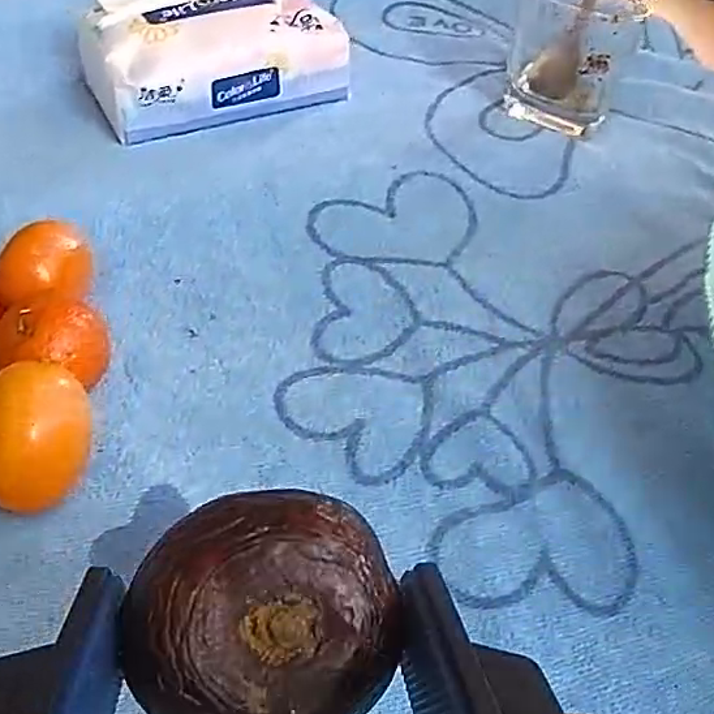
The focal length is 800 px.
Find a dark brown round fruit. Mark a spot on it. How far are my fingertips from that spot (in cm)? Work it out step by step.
Where the fingertips would meet: at (259, 590), depth ≈ 13.1 cm
Dark brown round fruit: at (266, 606), depth ≈ 10.4 cm
Ahead = object depth - fingertip depth = 10.4 - 13.1 = -2.7 cm
Right of the fingertips ≈ 0.1 cm
Down from the fingertips ≈ -0.5 cm
Straight-line distance = sqrt(ahead^2 + right^2 + down^2) = sqrt((-2.7)^2 + 0.1^2 + (-0.5)^2) = 2.7 cm
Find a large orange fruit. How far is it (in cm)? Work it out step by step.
Location: (26, 447)
Edges: (29, 361), (29, 512)
Span in the image = 512 - 361 = 151 px
Physical span ≈ 4.3 cm
Distance = focal length * physical span / span in the image = 800 * 4.3 / 151 = 22.8 cm
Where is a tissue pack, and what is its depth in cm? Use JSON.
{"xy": [229, 42], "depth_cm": 36.9}
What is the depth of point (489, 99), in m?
0.412
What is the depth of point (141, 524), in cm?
22.9
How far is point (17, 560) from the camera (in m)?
0.219
